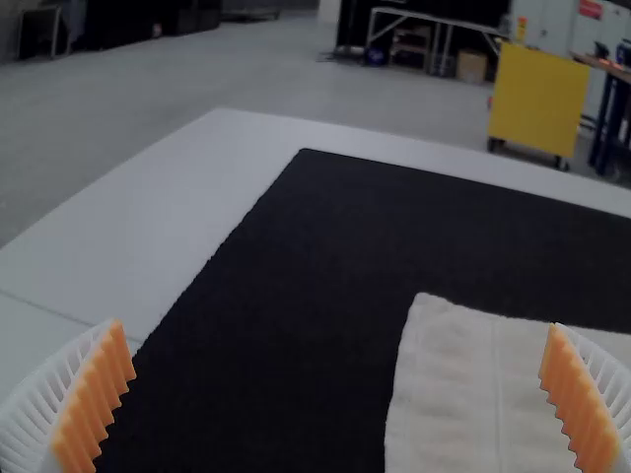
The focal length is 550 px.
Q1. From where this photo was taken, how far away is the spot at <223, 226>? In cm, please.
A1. 61.5

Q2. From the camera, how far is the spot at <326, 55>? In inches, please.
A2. 266.2

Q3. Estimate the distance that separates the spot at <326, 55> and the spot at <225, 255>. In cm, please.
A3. 669.5

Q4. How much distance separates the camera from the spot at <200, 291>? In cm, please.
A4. 49.3

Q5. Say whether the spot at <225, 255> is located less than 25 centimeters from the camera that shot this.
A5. No

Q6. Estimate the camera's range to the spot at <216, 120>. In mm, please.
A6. 1003

